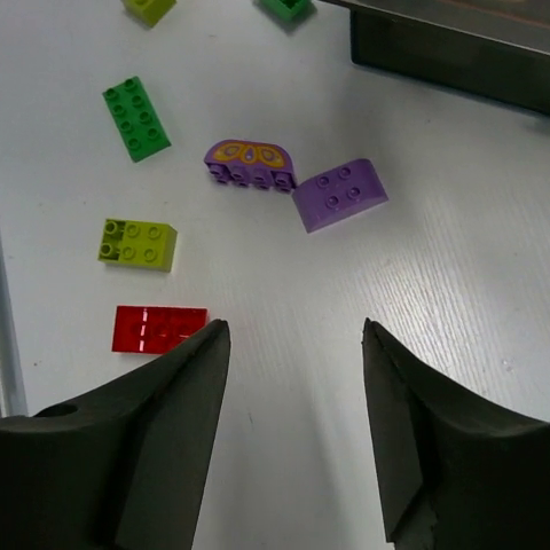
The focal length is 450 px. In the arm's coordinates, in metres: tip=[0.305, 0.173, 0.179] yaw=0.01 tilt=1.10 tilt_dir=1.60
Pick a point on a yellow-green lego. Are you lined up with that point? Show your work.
Yellow-green lego: pixel (132, 243)
Going straight down, the gripper lands at: (317, 356)
Gap right in the picture ≈ -0.130 m
Gap up in the picture ≈ 0.077 m
Picture right, in the arm's axes = (cos(yaw), sin(yaw)) = (cos(0.01), sin(0.01)) = (1.000, 0.010)
Picture up, in the arm's axes = (-sin(yaw), cos(yaw)) = (-0.010, 1.000)
Move = gap right × picture right + gap up × picture up = -0.130 × (1.000, 0.010) + 0.077 × (-0.010, 1.000) = (-0.131, 0.076) m
New position = tip + move = (0.305, 0.173) + (-0.131, 0.076) = (0.174, 0.249) m
Distance to move = √((-0.131)² + 0.076²) = 0.151 m
Lined up (within 0.02 m)? 0.151 ≥ 0.02, so no
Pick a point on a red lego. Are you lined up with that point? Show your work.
Red lego: pixel (144, 329)
Going straight down, the gripper lands at: (317, 356)
Gap right in the picture ≈ -0.117 m
Gap up in the picture ≈ 0.017 m
Picture right, in the arm's axes = (cos(yaw), sin(yaw)) = (cos(0.01), sin(0.01)) = (1.000, 0.010)
Picture up, in the arm's axes = (-sin(yaw), cos(yaw)) = (-0.010, 1.000)
Move = gap right × picture right + gap up × picture up = -0.117 × (1.000, 0.010) + 0.017 × (-0.010, 1.000) = (-0.117, 0.016) m
New position = tip + move = (0.305, 0.173) + (-0.117, 0.016) = (0.188, 0.189) m
Distance to move = √((-0.117)² + 0.016²) = 0.118 m
Lined up (within 0.02 m)? 0.118 ≥ 0.02, so no
